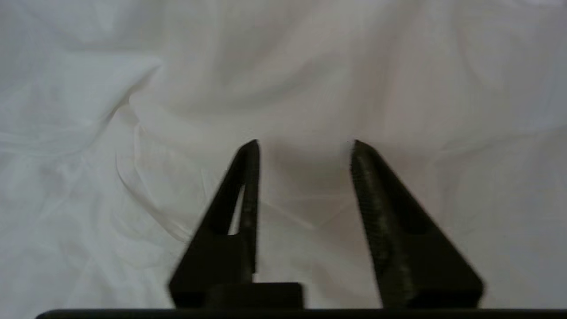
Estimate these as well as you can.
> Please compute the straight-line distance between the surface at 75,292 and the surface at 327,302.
About 186 mm.
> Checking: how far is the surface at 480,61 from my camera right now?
About 151 mm.
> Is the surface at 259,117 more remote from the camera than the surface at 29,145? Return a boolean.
False
